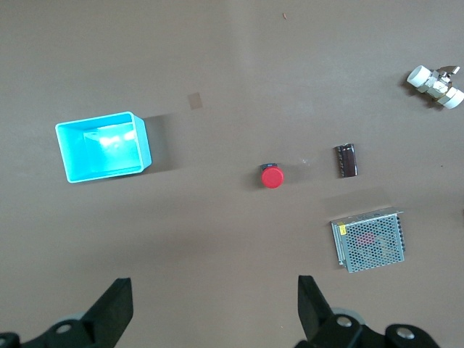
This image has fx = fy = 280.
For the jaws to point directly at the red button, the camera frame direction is up.
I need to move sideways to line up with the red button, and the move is 3.0 inches to the right.
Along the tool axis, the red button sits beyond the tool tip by 13.0 inches.
